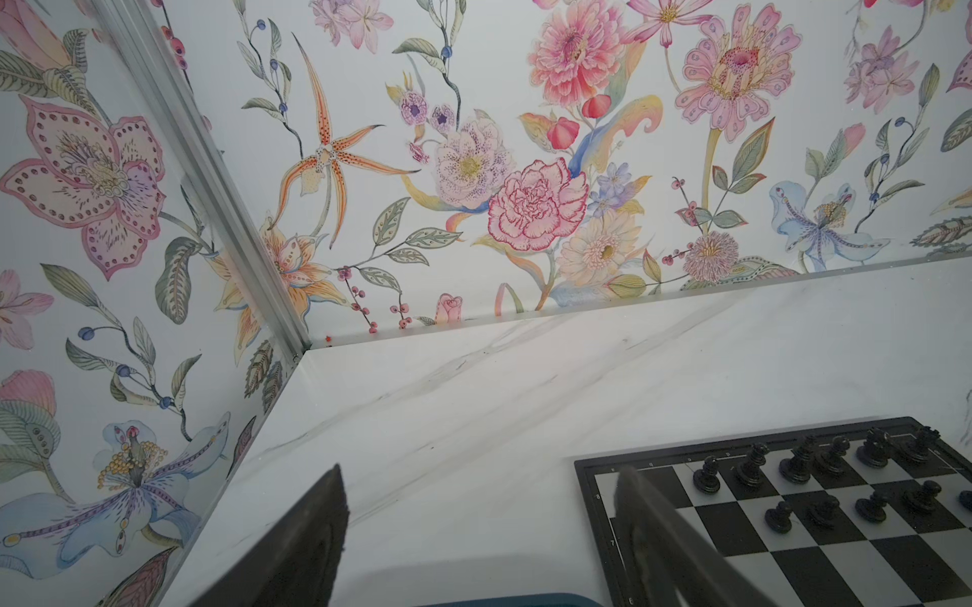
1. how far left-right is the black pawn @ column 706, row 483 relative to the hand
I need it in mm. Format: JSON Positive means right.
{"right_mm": 194}
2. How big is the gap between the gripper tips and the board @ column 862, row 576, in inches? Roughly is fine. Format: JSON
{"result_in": 13}
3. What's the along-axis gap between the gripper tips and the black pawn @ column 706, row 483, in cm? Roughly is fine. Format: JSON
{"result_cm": 13}
